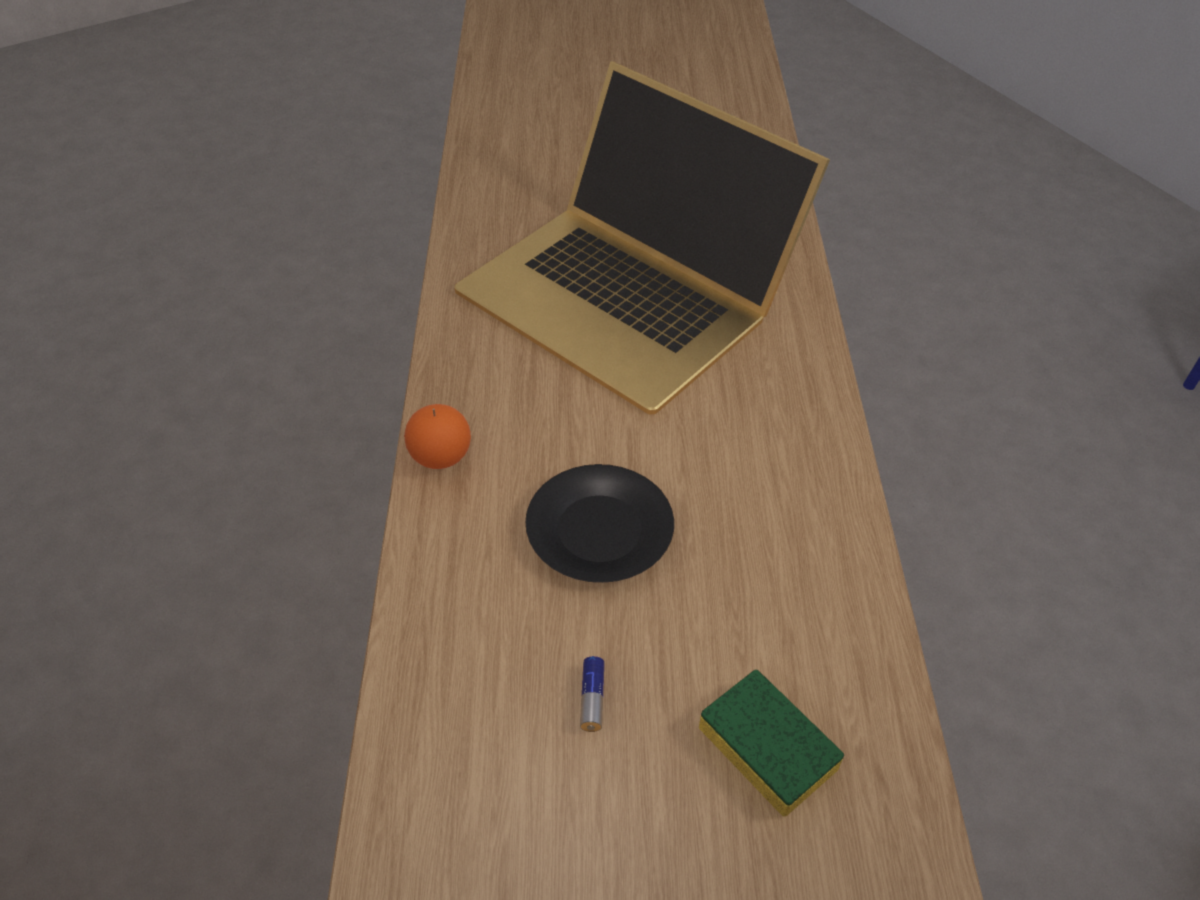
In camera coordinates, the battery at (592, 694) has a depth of 100.3 centimetres.
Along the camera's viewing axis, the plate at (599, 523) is 116.0 centimetres out.
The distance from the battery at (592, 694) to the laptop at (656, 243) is 68.8 centimetres.
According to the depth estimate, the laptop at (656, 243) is 145.0 centimetres from the camera.
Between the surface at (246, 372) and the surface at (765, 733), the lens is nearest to the surface at (765, 733).
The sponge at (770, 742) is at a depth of 96.3 centimetres.
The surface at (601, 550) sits 113.6 centimetres from the camera.
